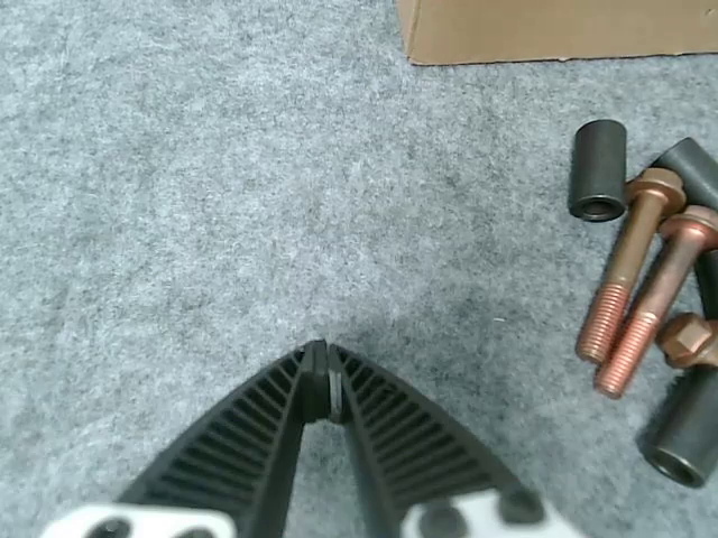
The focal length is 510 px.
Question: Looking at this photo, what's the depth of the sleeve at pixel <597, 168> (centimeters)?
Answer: Its depth is about 18 cm.

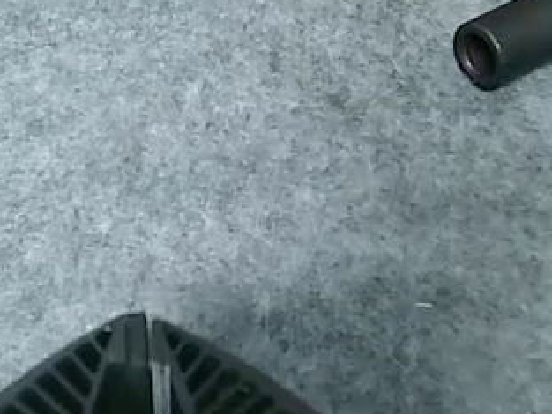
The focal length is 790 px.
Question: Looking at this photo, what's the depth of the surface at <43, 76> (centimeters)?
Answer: Its depth is about 20 cm.

